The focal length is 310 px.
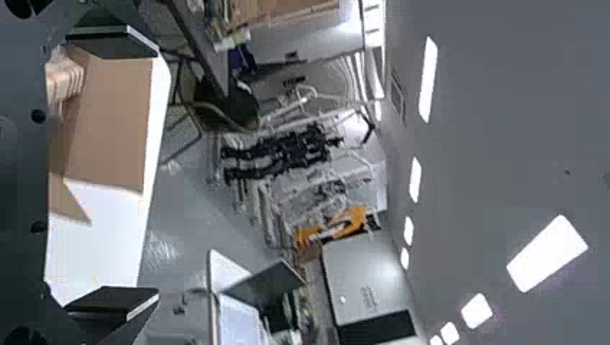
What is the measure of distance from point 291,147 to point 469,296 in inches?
144.45

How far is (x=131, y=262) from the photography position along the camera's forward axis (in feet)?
1.659

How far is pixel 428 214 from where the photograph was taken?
18.982ft

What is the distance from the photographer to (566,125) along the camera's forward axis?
2.018m

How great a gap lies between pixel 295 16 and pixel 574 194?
10.530ft

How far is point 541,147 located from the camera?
2298 mm

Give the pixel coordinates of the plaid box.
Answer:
(64, 78)

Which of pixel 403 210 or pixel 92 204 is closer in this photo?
pixel 92 204

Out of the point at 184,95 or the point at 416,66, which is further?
the point at 416,66

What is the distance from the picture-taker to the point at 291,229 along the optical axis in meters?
6.237

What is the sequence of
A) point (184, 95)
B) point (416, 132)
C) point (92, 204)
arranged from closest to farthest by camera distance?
point (92, 204)
point (184, 95)
point (416, 132)

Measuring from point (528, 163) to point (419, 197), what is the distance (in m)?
3.640

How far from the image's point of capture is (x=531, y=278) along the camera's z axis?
282.0cm

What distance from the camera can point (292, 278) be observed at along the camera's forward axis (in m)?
1.160

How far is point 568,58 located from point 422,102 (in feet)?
8.366

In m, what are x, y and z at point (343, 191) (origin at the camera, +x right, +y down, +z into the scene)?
(0.459, 0.289, 4.336)

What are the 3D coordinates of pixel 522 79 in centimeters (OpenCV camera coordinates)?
(159.0, -68.3, 231.3)

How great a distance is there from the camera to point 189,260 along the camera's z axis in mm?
2397
